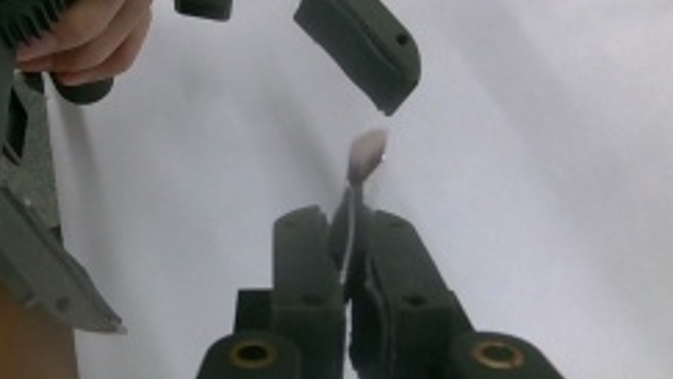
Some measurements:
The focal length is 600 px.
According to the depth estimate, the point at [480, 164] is 25 cm from the camera.
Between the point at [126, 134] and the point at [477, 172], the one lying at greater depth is the point at [126, 134].
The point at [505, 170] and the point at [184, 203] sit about 14 cm from each other.
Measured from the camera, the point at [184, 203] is 27 cm away.
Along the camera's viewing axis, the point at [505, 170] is 25 cm out.
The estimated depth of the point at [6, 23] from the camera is 13 cm.
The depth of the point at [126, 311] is 25 cm.
